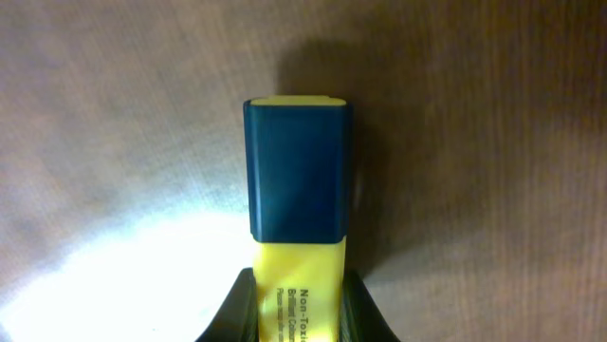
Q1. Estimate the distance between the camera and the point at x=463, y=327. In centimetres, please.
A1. 10.2 cm.

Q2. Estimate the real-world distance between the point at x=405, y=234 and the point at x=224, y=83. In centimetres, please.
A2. 6.8 cm.

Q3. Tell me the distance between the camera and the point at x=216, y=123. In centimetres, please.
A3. 8.8 cm.

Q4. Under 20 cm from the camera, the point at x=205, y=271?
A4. Yes.

